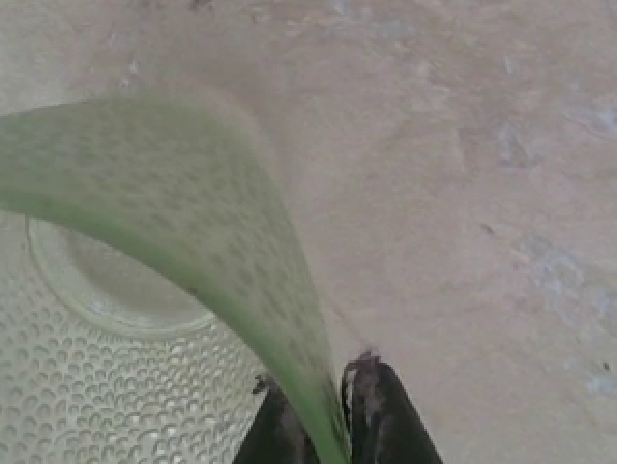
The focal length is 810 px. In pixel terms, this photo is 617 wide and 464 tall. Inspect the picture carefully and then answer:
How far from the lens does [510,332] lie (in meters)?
0.198

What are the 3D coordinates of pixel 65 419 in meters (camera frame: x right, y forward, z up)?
(-0.041, 0.142, -0.031)

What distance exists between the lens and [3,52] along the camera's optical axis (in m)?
0.193

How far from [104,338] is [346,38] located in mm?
87

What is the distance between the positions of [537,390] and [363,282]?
0.050m

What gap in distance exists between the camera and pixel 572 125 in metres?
0.188

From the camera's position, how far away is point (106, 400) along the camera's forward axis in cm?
14.7

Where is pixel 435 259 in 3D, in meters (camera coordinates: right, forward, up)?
(0.031, 0.196, -0.006)

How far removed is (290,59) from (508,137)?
55 mm

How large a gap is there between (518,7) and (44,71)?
115 millimetres

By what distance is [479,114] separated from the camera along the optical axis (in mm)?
189

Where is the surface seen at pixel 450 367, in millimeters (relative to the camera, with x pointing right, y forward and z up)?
(34, 200, -32)

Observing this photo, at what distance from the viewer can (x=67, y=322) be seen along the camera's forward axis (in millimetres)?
152

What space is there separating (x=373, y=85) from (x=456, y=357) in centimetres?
6.8

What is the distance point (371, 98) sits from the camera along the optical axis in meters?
0.190

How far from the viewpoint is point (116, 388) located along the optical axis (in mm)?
149

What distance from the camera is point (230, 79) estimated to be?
19.1cm

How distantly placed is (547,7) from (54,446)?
13.9 centimetres
